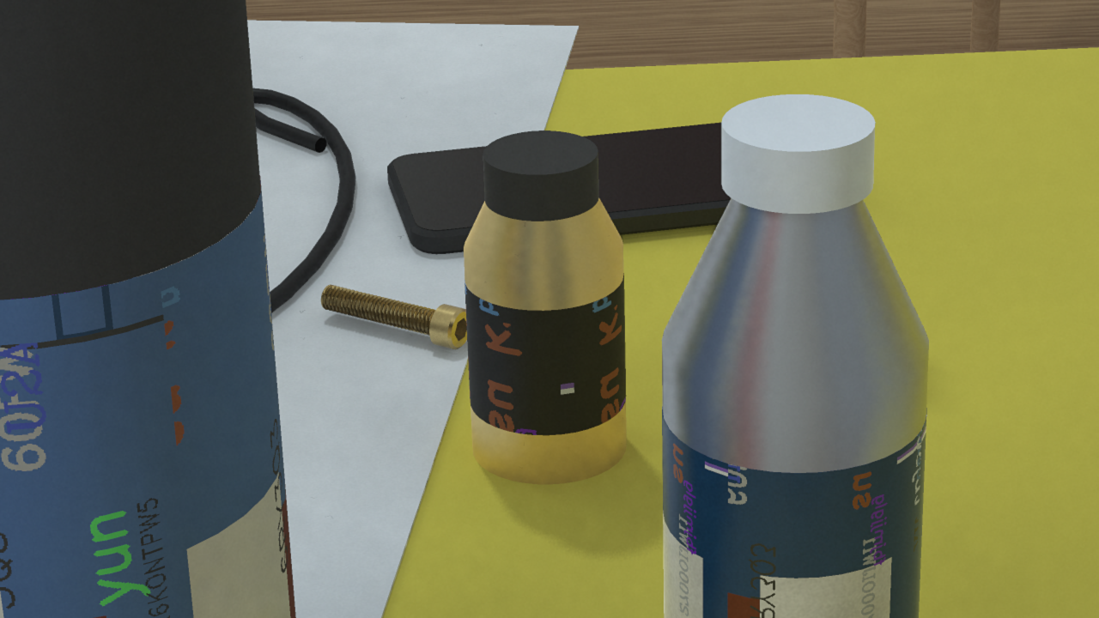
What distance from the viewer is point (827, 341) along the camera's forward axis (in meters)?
0.521

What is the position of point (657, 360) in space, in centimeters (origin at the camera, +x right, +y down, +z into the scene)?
(3.1, 1.5, 77.9)

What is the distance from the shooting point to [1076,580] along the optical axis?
2.182 ft

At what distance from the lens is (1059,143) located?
918 millimetres

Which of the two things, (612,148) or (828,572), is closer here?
(828,572)

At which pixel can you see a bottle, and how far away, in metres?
(545, 314), 0.693 metres

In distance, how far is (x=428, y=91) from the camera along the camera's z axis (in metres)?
0.976

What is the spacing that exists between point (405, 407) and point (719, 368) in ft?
0.791

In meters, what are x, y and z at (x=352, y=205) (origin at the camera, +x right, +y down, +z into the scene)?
(-0.065, -0.034, 0.876)

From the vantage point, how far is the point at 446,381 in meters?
0.769

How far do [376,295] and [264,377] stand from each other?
287 millimetres

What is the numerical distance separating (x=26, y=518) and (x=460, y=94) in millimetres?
504

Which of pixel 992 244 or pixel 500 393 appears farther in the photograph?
pixel 992 244

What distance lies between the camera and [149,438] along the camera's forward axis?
48.7 cm

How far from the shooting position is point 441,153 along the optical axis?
901mm

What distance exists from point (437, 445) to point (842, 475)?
22.4cm

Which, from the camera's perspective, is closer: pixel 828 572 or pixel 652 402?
pixel 828 572

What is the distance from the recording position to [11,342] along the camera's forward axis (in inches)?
18.51
